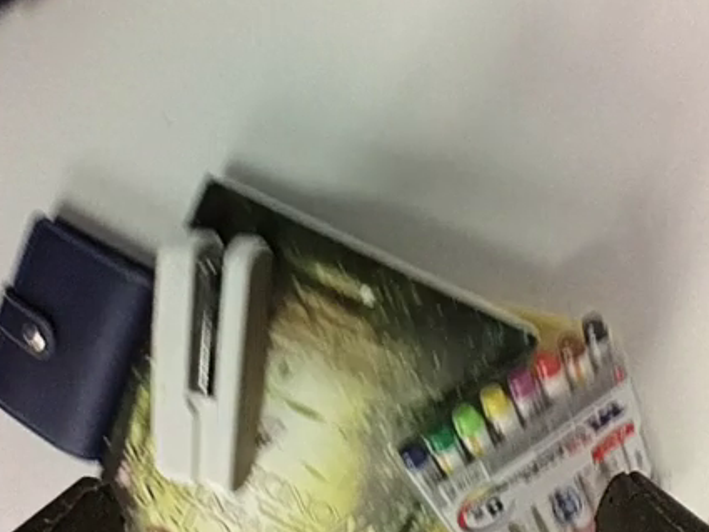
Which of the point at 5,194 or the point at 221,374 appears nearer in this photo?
the point at 221,374

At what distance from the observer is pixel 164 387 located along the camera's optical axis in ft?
0.705

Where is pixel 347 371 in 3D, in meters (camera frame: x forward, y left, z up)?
(0.224, 0.003, -0.041)

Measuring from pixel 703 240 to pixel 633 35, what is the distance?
4.18 inches

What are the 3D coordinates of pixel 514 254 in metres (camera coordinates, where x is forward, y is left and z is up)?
(0.252, -0.072, 0.005)

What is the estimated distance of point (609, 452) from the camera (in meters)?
0.224

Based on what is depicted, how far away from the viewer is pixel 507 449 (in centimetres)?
21.0

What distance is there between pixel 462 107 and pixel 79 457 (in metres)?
0.250

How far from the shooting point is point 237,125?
24.8 cm

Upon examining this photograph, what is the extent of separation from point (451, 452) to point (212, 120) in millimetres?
173

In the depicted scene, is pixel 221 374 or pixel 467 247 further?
pixel 467 247

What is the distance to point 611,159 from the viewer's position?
0.803ft

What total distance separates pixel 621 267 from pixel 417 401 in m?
0.117

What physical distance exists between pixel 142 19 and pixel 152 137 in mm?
58

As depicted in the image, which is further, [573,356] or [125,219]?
[125,219]

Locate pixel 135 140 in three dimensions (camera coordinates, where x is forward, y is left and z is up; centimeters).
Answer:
(25.0, 10.2, 5.7)

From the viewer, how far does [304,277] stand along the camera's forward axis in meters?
0.224

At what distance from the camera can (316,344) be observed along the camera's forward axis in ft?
0.738

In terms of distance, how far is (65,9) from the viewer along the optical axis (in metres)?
0.241

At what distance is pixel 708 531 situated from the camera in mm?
68

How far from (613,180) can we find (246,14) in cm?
18.6
